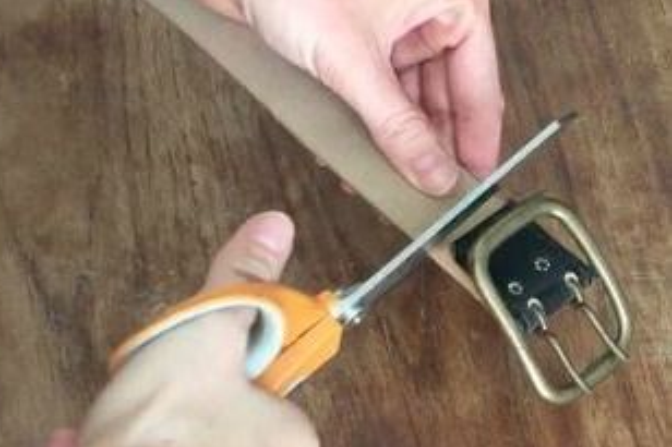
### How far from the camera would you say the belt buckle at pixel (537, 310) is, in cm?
Around 74 cm

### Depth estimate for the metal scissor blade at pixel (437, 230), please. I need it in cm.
Around 76 cm

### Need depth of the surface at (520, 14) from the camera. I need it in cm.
Around 84 cm

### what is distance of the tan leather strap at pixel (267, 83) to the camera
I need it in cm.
Around 81 cm

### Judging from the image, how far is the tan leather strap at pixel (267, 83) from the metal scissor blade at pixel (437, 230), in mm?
Around 95 mm

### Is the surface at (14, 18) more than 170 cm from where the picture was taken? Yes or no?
No

